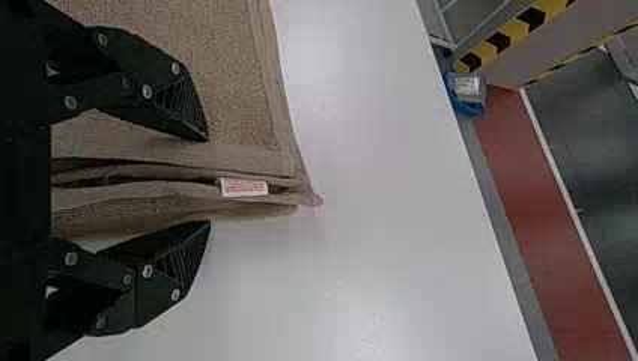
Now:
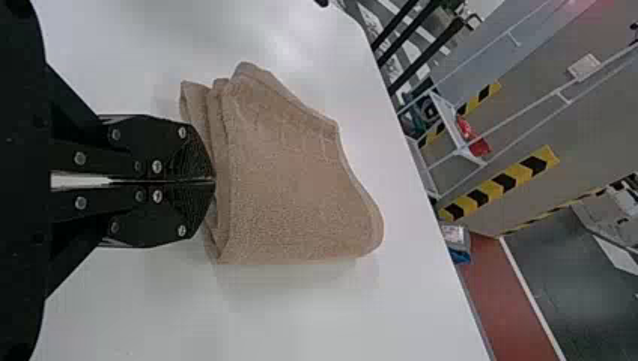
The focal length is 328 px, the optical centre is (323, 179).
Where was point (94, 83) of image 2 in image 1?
out of view
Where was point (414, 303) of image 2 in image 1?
[381, 97]
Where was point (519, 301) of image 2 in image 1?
[533, 152]
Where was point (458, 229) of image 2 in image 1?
[473, 80]
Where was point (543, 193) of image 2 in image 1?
[577, 29]
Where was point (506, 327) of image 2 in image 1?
[515, 175]
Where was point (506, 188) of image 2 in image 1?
[532, 27]
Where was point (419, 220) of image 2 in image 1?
[397, 15]
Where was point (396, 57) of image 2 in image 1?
out of view
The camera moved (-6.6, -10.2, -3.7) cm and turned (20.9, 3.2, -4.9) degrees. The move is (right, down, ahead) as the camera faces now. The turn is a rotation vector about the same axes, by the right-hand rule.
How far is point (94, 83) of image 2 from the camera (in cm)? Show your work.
Match in image 1: out of view, so can't triangulate
Depth by eye: about 30.5 cm
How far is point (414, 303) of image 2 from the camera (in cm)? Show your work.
Match in image 1: (381, 97)
Lens distortion: small
With the camera's turn undone = (381, 97) rotated by (-20.9, -3.2, 4.9) degrees = (363, 223)
Parallax in y = 223 - 303 = -80 px
Pixels from centre = 223 - 179 = 44 px
Depth = (focal length * move down - pixels from centre * move ahead) / parallax = (328 * (-10.2) - 44 * (-3.7)) / (-80) = (-3345.6 - (-162.8)) / (-80) = -3182.8 / (-80) = 39.8 cm
